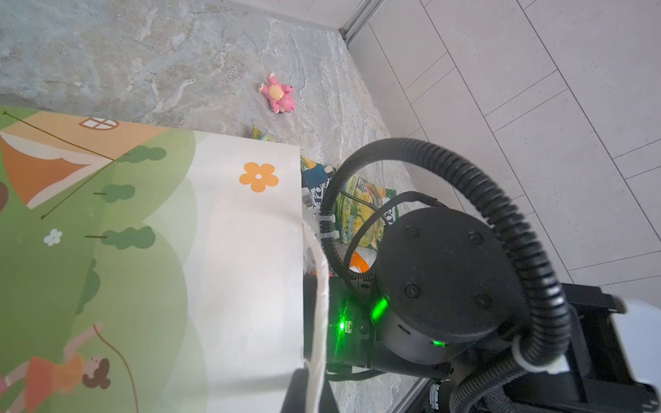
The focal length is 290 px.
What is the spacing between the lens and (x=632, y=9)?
48.3 centimetres

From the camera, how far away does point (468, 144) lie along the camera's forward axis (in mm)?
669

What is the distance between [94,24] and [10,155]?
0.314 m

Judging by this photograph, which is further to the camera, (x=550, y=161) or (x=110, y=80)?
(x=550, y=161)

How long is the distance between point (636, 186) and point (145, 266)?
71.2 centimetres

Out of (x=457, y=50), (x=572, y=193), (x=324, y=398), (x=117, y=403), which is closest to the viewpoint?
(x=324, y=398)

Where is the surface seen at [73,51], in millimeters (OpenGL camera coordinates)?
(-310, 176, -326)

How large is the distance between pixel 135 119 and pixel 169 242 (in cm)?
28.0

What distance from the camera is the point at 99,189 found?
0.490 ft

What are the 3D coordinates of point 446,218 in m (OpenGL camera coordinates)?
(0.055, -0.006, -0.145)

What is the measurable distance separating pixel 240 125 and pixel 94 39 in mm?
203

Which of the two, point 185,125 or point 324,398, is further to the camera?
point 185,125

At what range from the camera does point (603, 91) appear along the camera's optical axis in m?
0.521

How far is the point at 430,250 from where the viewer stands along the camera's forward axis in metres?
0.138

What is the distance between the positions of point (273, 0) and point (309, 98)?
22.5 centimetres

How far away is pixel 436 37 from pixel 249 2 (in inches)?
16.09

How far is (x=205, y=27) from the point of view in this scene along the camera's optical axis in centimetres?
46.8

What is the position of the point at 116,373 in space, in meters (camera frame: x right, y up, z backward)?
(-0.094, -0.068, -0.119)

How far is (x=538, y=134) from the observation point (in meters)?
0.589

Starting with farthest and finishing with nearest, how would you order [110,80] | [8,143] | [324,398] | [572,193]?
[572,193] → [110,80] → [8,143] → [324,398]

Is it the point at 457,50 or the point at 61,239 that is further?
the point at 457,50

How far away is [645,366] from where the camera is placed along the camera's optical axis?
143 millimetres

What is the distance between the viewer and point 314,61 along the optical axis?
2.044 feet
